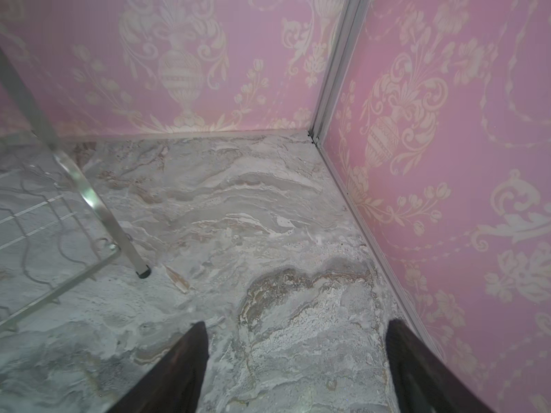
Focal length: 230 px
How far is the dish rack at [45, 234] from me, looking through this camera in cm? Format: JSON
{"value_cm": 33.1}
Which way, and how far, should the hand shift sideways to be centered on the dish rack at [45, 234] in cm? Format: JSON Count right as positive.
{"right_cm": -36.0}
